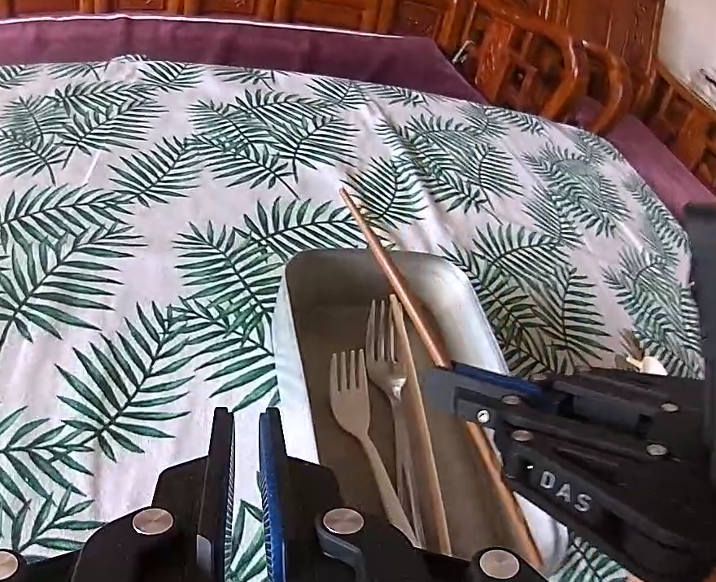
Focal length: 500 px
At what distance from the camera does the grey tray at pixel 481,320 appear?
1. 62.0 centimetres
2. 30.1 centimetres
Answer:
2
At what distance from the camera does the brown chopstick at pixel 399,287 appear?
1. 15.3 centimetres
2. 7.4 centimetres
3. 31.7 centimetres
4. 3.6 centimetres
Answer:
3
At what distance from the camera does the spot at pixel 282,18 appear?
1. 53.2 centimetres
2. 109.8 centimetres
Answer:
2
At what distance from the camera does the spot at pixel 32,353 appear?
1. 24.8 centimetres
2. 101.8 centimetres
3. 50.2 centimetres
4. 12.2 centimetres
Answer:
1
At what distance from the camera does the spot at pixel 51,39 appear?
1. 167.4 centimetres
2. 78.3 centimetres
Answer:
2
